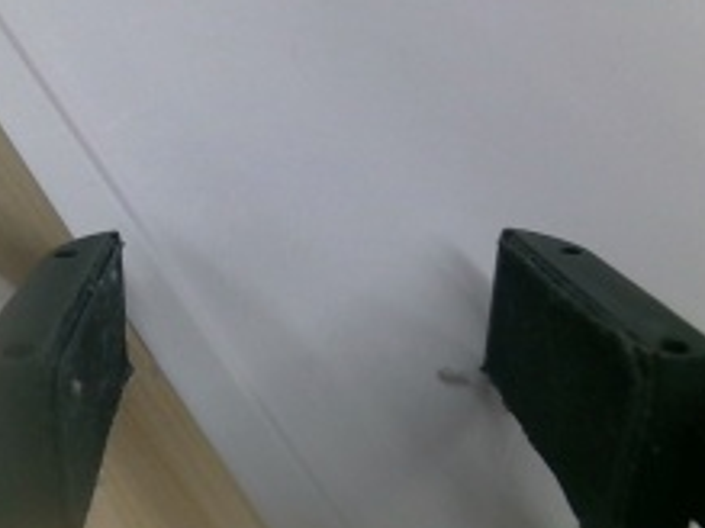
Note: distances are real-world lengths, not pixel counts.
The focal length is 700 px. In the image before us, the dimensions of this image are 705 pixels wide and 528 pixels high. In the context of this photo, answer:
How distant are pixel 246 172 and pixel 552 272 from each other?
1.62 inches

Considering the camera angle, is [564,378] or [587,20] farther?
[587,20]

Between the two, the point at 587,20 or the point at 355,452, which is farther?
the point at 587,20

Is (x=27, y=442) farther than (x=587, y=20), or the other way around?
(x=587, y=20)

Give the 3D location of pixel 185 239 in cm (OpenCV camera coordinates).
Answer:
(-2.2, -0.3, 9.1)

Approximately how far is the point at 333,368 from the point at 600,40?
85 mm

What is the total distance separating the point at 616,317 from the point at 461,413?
2.9 centimetres

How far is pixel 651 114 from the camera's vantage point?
134 millimetres

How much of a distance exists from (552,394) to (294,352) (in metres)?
0.031

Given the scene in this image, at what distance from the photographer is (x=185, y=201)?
9.2 cm

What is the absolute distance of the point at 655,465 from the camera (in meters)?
0.074

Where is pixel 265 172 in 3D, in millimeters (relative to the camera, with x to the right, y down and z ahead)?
(-12, -13, 97)

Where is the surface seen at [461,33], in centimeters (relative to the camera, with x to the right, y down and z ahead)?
(1.8, -3.9, 12.2)

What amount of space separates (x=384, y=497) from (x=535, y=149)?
6.2 centimetres

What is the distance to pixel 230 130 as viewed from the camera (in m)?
0.097

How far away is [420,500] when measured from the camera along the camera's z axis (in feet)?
0.307

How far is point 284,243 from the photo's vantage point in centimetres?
9.5

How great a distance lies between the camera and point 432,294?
0.333 feet

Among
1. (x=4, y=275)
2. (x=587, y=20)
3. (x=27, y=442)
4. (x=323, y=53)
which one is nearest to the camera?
(x=27, y=442)

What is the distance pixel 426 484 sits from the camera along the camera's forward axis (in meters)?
0.094

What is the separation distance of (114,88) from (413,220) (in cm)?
4.7

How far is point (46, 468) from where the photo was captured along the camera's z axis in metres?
0.064

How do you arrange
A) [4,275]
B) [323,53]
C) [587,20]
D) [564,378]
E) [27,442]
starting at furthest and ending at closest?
[4,275] > [587,20] > [323,53] > [564,378] > [27,442]
